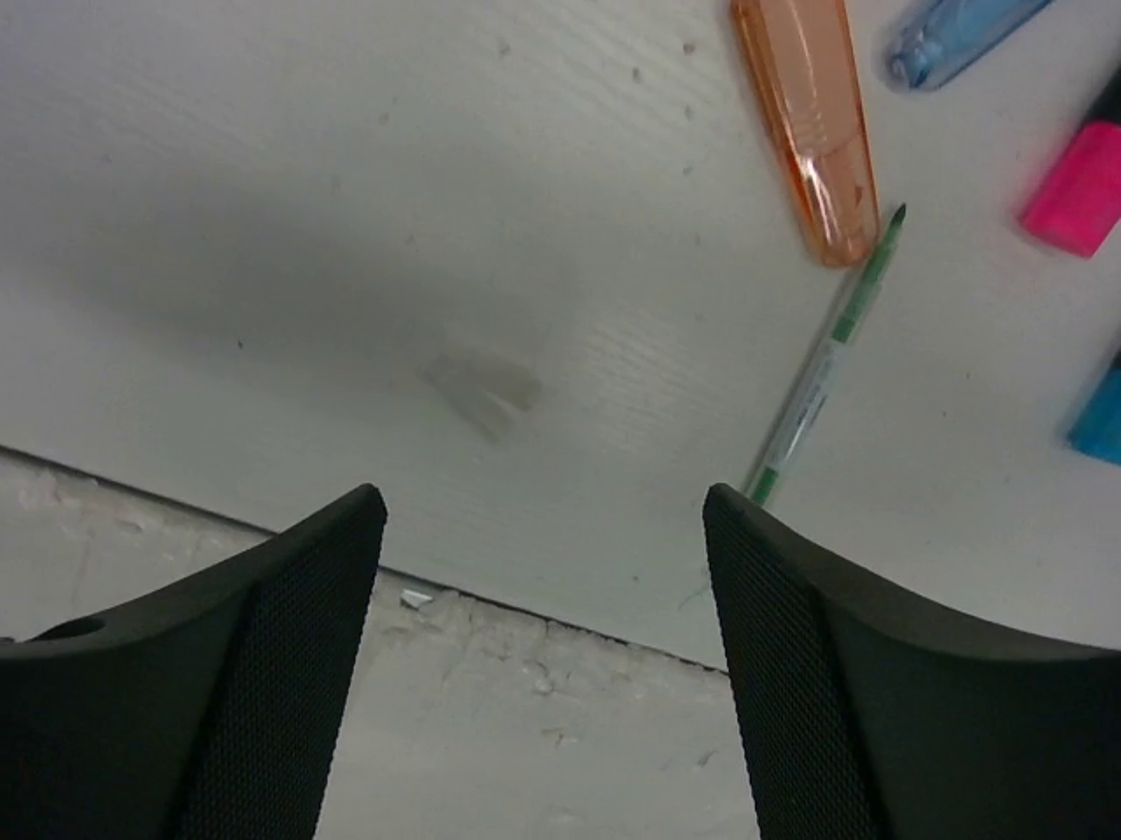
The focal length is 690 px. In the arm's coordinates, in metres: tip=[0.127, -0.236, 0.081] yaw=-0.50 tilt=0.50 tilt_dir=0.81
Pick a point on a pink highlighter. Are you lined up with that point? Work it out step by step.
Pink highlighter: pixel (1072, 214)
Spot straight below the gripper: (508, 416)
Error right in the picture ≈ 0.172 m
Error up in the picture ≈ 0.065 m
Picture right, in the arm's axes = (cos(yaw), sin(yaw)) = (cos(-0.50), sin(-0.50)) = (0.878, -0.479)
Picture up, in the arm's axes = (-sin(yaw), cos(yaw)) = (0.479, 0.878)
Move = error right × picture right + error up × picture up = 0.172 × (0.878, -0.479) + 0.065 × (0.479, 0.878) = (0.182, -0.025) m
Goal = tip + move = (0.127, -0.236) + (0.182, -0.025) = (0.309, -0.261) m
Distance to move = √(0.182² + (-0.025)²) = 0.184 m
Lined up (within 0.02 m)? 0.184 ≥ 0.02, so no
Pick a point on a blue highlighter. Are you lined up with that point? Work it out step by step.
Blue highlighter: pixel (951, 34)
Spot straight below the gripper: (508, 416)
Error right in the picture ≈ 0.121 m
Error up in the picture ≈ 0.112 m
Picture right, in the arm's axes = (cos(yaw), sin(yaw)) = (cos(-0.50), sin(-0.50)) = (0.878, -0.479)
Picture up, in the arm's axes = (-sin(yaw), cos(yaw)) = (0.479, 0.878)
Move = error right × picture right + error up × picture up = 0.121 × (0.878, -0.479) + 0.112 × (0.479, 0.878) = (0.160, 0.040) m
Goal = tip + move = (0.127, -0.236) + (0.160, 0.040) = (0.287, -0.196) m
Distance to move = √(0.160² + 0.040²) = 0.165 m
Lined up (within 0.02 m)? 0.165 ≥ 0.02, so no
